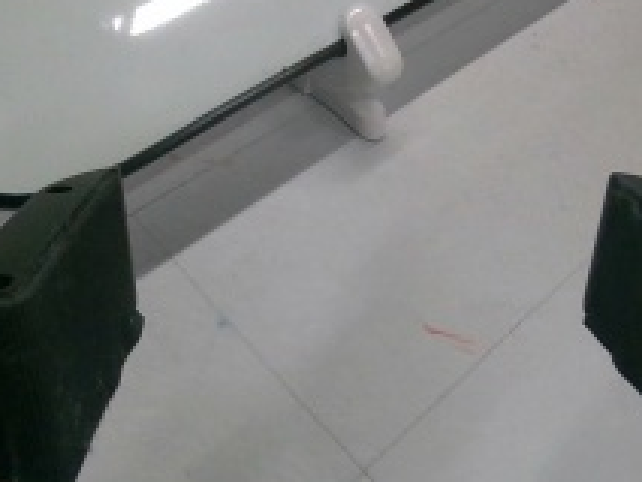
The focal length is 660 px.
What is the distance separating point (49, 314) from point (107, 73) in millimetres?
88

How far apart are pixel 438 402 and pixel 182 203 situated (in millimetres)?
89

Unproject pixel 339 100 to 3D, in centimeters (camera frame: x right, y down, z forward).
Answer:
(0.6, -4.3, 20.3)

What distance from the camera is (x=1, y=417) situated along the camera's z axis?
77 mm

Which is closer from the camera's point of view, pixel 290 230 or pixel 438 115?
pixel 290 230

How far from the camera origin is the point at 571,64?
0.778ft

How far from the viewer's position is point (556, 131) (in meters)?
0.22

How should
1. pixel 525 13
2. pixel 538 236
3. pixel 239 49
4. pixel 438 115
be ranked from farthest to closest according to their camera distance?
pixel 525 13, pixel 438 115, pixel 538 236, pixel 239 49

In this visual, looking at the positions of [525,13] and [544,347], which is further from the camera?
[525,13]

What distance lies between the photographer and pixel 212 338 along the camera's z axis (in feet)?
0.53

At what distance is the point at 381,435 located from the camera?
15.2cm

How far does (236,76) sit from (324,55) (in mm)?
27

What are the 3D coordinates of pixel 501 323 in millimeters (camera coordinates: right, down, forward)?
(48, 22, 173)

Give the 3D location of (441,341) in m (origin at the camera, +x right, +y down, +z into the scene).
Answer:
(0.031, 0.026, 0.168)

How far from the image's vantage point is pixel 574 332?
173 mm

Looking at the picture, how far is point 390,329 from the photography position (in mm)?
169

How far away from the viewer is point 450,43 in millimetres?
237

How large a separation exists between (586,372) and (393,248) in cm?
6.0

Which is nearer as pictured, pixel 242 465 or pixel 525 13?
pixel 242 465

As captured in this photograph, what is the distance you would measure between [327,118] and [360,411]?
97 mm

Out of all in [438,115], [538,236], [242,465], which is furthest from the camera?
[438,115]

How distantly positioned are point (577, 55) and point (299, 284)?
0.14m

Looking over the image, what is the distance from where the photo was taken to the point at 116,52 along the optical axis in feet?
0.50
